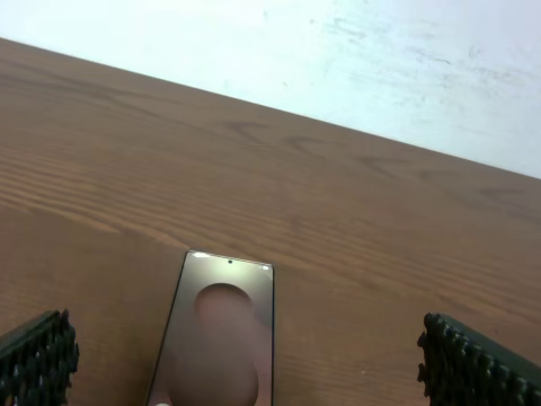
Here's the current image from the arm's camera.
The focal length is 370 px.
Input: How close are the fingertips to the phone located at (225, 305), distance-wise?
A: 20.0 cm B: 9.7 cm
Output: A
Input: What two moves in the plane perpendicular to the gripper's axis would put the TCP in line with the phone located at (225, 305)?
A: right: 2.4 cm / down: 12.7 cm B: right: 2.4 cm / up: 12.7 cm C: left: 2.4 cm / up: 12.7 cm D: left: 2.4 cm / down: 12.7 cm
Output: D
